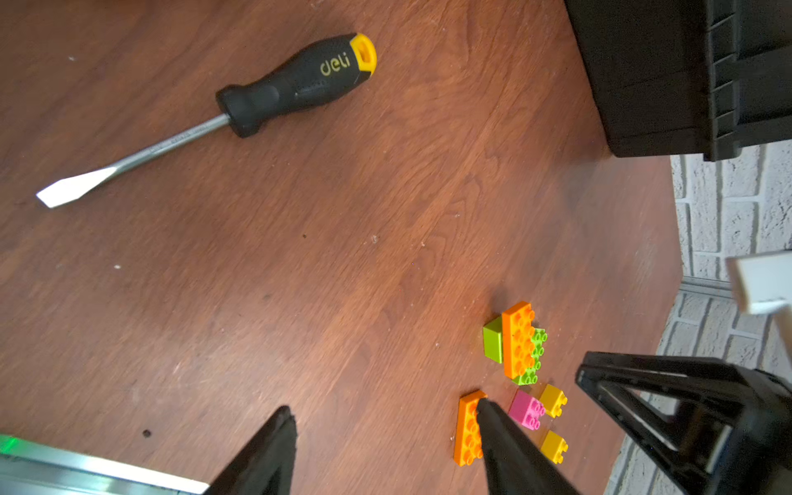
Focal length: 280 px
Question: In the camera's view, which way, left or right, should the short lime-green brick located at [493, 341] be pushed to move it toward the gripper?
(1) right
(2) left
Answer: 2

Question: In an image editor, if I drag the short lime-green brick located at [493, 341] horizontally until it overlaps the gripper, which direction, left or right, do I drag?
(1) right
(2) left
Answer: 2

